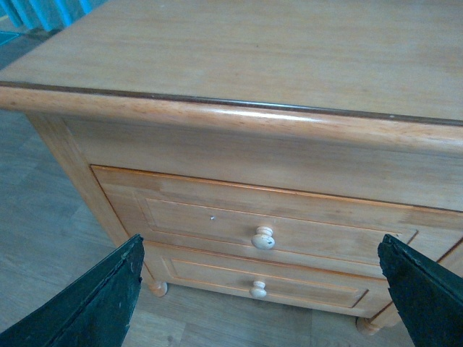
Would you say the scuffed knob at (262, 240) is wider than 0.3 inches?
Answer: yes
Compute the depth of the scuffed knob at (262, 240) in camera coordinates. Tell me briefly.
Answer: The camera is separated from the scuffed knob at (262, 240) by 11.9 inches.
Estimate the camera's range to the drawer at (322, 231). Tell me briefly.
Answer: From the lens, the drawer at (322, 231) is about 11.8 inches away.
